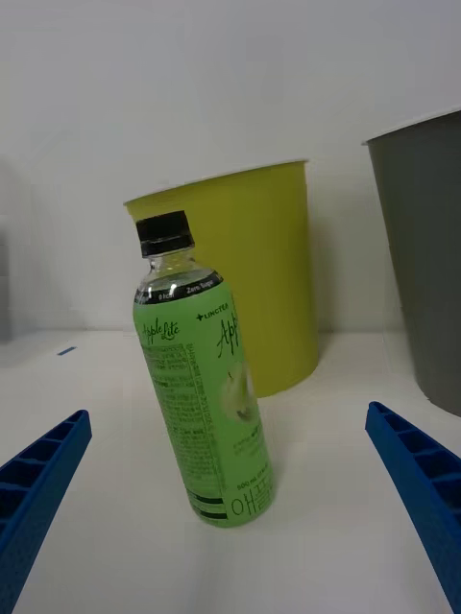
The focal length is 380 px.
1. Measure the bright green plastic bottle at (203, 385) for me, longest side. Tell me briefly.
End to end, the bright green plastic bottle at (203, 385) spans about 207 millimeters.
